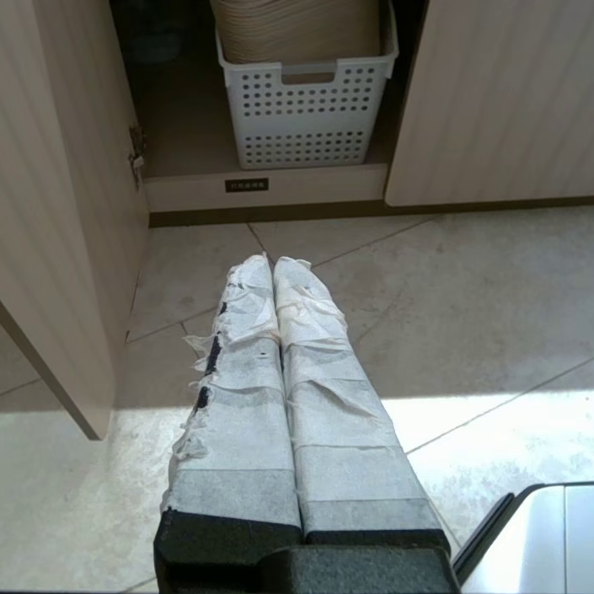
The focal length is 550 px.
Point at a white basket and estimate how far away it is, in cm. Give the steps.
Position in the image: (302, 123)
Edges: (231, 111), (384, 81)
Size in the image = sqrt((384 - 231)^2 + (111 - 81)^2) = 156 px
Actual size ≈ 23.2 cm
Distance from the camera = focal length * actual size / size in the image = 550 * 23.2 / 156 = 81.8 cm
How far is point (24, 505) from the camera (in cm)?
72.8
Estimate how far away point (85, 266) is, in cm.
63.8
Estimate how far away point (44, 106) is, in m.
0.527
